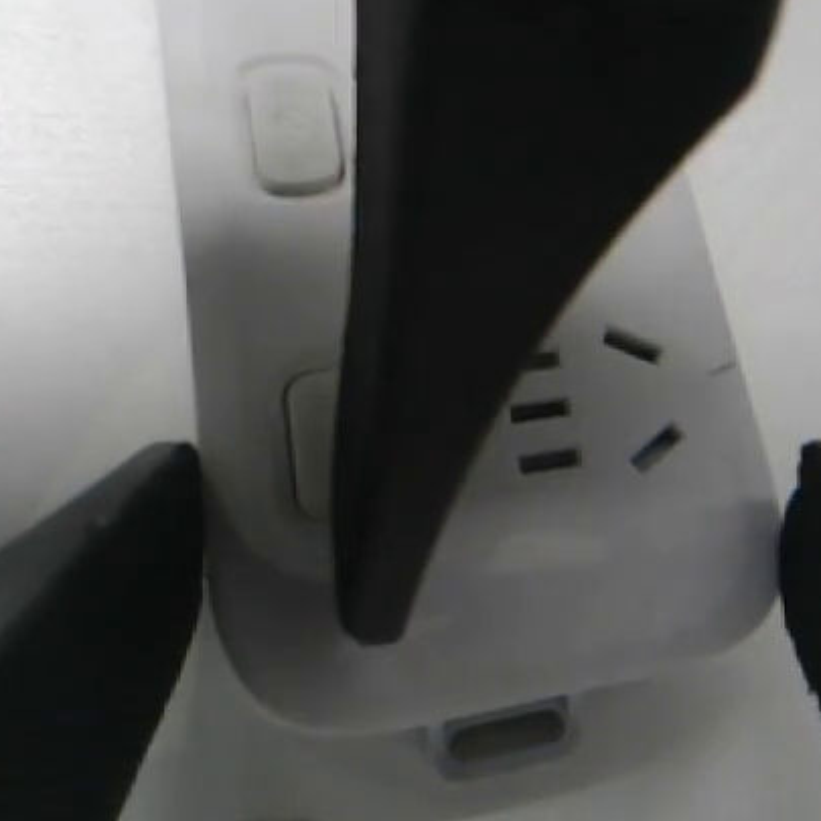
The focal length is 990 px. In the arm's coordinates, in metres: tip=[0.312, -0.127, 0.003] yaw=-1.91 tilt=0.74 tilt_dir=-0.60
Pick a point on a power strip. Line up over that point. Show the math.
Power strip: at (657, 542)
Where the gripper would land: (504, 557)
Offset right in the picture: about 0.017 m
Offset up in the picture: about 0.002 m
Picture right, in the arm's axes = (cos(yaw), sin(yaw)) = (cos(-1.91), sin(-1.91)) = (-0.333, -0.943)
Picture up, in the arm's axes = (-sin(yaw), cos(yaw)) = (0.943, -0.333)
Move = offset right * picture right + offset up * picture up = 0.017 * (-0.333, -0.943) + 0.002 * (0.943, -0.333) = (-0.004, -0.017) m
Goal = tip + move = (0.312, -0.127) + (-0.004, -0.017) = (0.308, -0.144) m
Length of the move = sqrt((-0.004)^2 + (-0.017)^2) = 0.017 m
Lined up already (within 0.02 m)? 0.017 < 0.02, so yes
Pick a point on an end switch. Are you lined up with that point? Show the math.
End switch: at (307, 446)
Where the gripper would land: (504, 557)
Offset right in the picture: about -0.024 m
Offset up in the picture: about 0.012 m
Picture right, in the arm's axes = (cos(yaw), sin(yaw)) = (cos(-1.91), sin(-1.91)) = (-0.333, -0.943)
Picture up, in the arm's axes = (-sin(yaw), cos(yaw)) = (0.943, -0.333)
Move = offset right * picture right + offset up * picture up = -0.024 * (-0.333, -0.943) + 0.012 * (0.943, -0.333) = (0.019, 0.019) m
Goal = tip + move = (0.312, -0.127) + (0.019, 0.019) = (0.331, -0.108) m
Length of the move = sqrt(0.019^2 + 0.019^2) = 0.027 m
Lined up (within 0.02 m)? 0.027 >= 0.02, so no
